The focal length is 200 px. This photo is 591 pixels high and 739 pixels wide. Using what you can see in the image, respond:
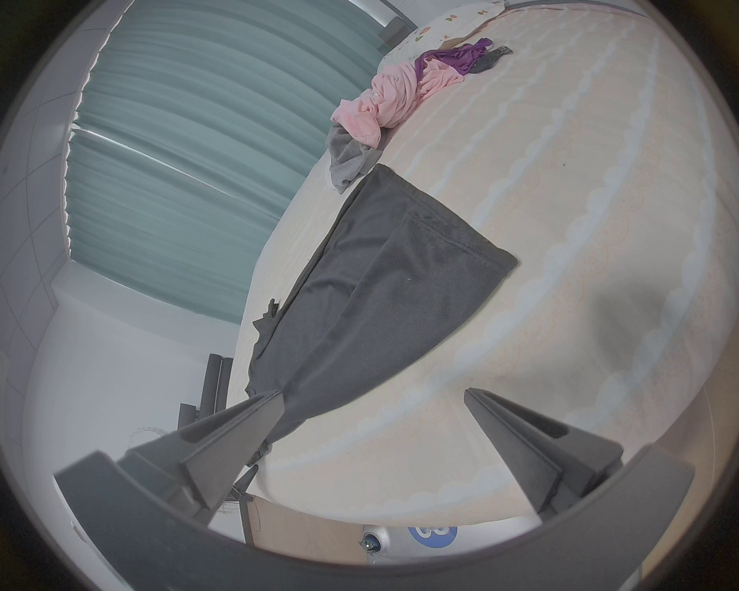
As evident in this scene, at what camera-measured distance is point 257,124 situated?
3.255 ft

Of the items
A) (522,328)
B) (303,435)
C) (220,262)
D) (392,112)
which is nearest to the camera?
(522,328)

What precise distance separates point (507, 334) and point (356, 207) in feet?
0.92

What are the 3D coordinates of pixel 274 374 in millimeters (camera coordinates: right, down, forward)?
(-194, 160, 368)

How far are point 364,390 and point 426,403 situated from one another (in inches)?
2.57

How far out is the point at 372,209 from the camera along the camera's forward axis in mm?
281

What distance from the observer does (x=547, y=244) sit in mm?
103

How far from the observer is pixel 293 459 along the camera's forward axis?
0.742 feet

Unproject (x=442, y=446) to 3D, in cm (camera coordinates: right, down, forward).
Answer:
(5.0, 10.1, 11.0)

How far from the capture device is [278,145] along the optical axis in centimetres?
114.3

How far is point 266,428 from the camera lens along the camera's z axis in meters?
0.07

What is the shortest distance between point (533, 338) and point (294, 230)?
0.75 m

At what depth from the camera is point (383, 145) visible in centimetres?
35.3

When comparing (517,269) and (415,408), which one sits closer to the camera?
(517,269)

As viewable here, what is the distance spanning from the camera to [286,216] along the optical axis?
1.07m

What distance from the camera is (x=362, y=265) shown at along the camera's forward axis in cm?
25.0

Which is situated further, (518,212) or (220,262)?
(220,262)

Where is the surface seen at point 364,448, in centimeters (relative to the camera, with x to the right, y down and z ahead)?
(-0.4, 13.9, 15.3)

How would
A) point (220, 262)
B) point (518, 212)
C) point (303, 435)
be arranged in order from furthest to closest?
1. point (220, 262)
2. point (303, 435)
3. point (518, 212)

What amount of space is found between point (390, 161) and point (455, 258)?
0.839 ft

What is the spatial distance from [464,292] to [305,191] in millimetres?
975

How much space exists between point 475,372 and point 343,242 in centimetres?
25.9
